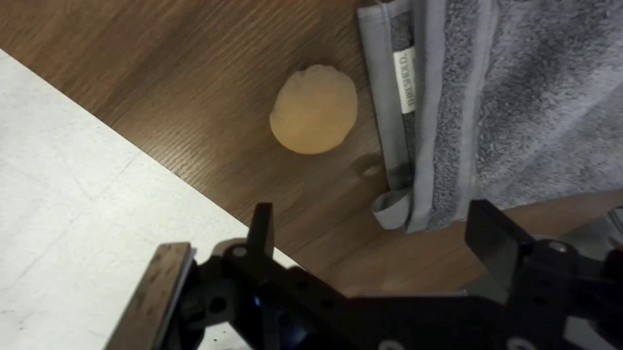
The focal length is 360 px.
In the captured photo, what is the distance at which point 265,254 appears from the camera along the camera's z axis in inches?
4.53

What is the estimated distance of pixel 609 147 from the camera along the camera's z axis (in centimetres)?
24.6

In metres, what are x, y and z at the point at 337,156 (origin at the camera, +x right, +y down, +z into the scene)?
(0.018, -0.014, 0.247)

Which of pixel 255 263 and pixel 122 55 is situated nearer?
pixel 255 263

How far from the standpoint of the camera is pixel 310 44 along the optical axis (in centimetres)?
20.2

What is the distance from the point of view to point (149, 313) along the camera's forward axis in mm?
86

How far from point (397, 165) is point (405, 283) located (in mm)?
139

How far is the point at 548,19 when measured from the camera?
7.78 inches

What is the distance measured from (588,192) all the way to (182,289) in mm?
296

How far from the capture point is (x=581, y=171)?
25.6 cm

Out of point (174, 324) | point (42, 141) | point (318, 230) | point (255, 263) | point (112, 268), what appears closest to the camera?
point (174, 324)

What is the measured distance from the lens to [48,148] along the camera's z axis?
1010mm

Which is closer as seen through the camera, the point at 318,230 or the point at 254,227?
the point at 254,227

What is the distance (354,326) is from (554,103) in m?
0.21

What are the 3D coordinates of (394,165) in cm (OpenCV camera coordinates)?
(5.8, -0.8, 25.1)

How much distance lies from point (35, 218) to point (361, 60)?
1325 millimetres

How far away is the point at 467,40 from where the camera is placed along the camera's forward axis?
0.20 m

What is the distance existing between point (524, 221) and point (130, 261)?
1.34 m

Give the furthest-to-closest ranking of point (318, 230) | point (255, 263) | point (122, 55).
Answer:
point (318, 230) > point (122, 55) > point (255, 263)

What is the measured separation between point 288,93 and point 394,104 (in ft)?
0.23

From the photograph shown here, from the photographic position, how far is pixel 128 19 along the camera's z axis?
0.19 meters

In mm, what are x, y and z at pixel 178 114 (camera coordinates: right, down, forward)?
(-82, -38, 222)

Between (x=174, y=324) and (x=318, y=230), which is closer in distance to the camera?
(x=174, y=324)
